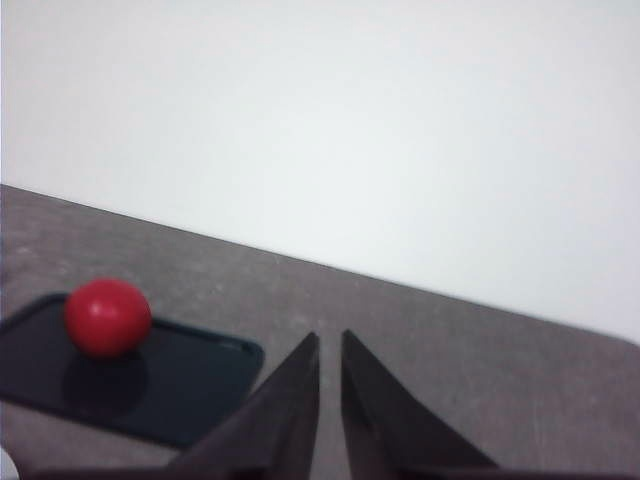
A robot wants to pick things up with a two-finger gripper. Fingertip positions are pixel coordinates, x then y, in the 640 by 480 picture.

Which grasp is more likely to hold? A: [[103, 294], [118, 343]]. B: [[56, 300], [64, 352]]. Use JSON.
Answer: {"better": "A", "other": "slips"}

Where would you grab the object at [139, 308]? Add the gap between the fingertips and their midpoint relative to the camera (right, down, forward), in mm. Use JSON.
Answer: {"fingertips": [[56, 321], [157, 310]], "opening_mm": 90, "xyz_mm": [-214, 76, 446]}

